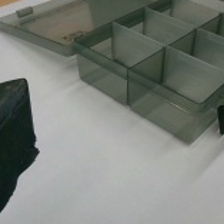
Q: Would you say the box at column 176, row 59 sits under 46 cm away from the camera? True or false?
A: true
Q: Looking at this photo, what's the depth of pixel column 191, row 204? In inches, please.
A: approx. 7.7 in
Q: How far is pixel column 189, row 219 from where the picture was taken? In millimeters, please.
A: approx. 188 mm
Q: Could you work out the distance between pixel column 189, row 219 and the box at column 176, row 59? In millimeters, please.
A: approx. 132 mm
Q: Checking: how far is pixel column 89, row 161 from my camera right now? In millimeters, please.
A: approx. 224 mm
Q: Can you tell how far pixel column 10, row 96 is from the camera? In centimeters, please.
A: approx. 8.9 cm
